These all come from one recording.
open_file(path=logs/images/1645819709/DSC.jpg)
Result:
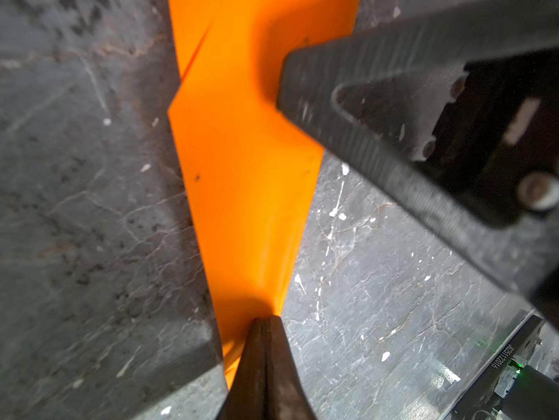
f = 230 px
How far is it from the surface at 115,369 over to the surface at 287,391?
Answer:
about 0.054 metres
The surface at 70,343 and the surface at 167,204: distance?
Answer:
about 0.045 metres
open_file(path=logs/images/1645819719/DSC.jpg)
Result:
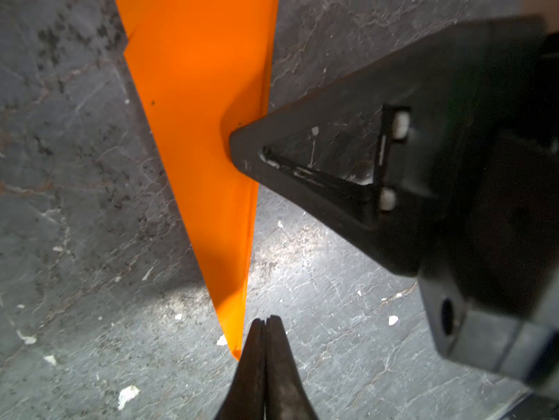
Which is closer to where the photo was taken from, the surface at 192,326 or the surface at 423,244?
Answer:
the surface at 423,244
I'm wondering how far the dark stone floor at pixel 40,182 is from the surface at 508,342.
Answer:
about 0.148 metres
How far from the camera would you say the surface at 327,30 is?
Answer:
about 0.108 metres
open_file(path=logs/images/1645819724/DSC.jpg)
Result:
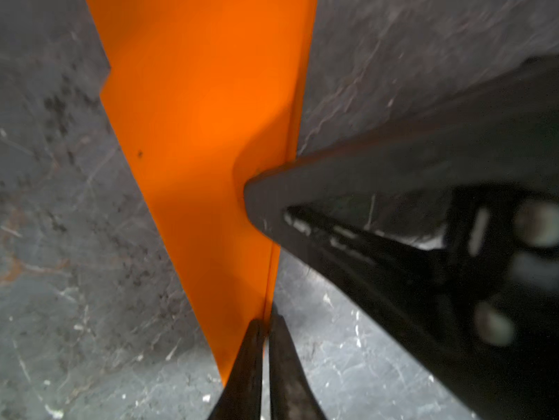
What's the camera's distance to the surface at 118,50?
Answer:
about 0.067 metres
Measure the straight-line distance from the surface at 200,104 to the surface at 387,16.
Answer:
about 0.067 metres
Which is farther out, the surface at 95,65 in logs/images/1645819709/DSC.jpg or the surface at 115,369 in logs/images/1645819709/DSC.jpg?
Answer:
the surface at 115,369 in logs/images/1645819709/DSC.jpg
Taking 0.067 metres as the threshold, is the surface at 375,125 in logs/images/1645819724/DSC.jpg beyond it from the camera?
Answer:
yep
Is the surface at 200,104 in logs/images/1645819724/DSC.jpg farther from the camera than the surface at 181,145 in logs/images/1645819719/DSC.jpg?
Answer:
nope
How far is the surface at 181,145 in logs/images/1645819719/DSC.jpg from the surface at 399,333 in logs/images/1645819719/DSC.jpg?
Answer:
about 0.178 metres
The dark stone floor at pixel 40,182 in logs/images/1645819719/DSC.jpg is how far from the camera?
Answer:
about 0.085 metres
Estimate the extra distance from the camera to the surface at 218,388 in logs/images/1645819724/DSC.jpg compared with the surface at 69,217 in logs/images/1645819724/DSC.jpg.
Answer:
about 0.026 metres
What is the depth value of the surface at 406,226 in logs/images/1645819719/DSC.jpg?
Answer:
about 0.074 metres
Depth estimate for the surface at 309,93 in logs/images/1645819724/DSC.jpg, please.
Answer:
about 0.079 metres
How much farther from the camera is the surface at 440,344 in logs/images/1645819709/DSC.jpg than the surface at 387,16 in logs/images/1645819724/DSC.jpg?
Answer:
0.132 metres
